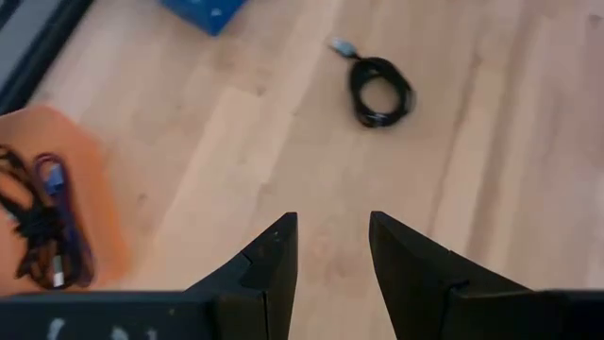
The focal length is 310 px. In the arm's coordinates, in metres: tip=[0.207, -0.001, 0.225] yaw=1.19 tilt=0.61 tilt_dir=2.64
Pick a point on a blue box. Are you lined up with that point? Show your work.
Blue box: at (210, 19)
Spot straight below the gripper: (297, 243)
Gap right in the image ≈ -0.105 m
Gap up in the image ≈ 0.259 m
Image right, in the arm's axes = (cos(yaw), sin(yaw)) = (cos(1.19), sin(1.19)) = (0.372, 0.928)
Image up, in the arm's axes = (-sin(yaw), cos(yaw)) = (-0.928, 0.372)
Move = gap right × image right + gap up × image up = -0.105 × (0.372, 0.928) + 0.259 × (-0.928, 0.372) = (-0.279, -0.001) m
Goal = tip + move = (0.207, -0.001) + (-0.279, -0.001) = (-0.072, -0.002) m
Distance to move = √((-0.279)² + (-0.001)²) = 0.279 m
Lined up (within 0.02 m)? 0.279 ≥ 0.02, so no
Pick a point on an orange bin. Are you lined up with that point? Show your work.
Orange bin: at (39, 131)
Spot straight below the gripper: (297, 243)
Gap right in the image ≈ -0.271 m
Gap up in the image ≈ 0.114 m
Image right, in the arm's axes = (cos(yaw), sin(yaw)) = (cos(1.19), sin(1.19)) = (0.372, 0.928)
Image up, in the arm's axes = (-sin(yaw), cos(yaw)) = (-0.928, 0.372)
Move = gap right × image right + gap up × image up = -0.271 × (0.372, 0.928) + 0.114 × (-0.928, 0.372) = (-0.207, -0.209) m
Goal = tip + move = (0.207, -0.001) + (-0.207, -0.209) = (0.000, -0.210) m
Distance to move = √((-0.207)² + (-0.209)²) = 0.294 m
Lined up (within 0.02 m)? 0.294 ≥ 0.02, so no
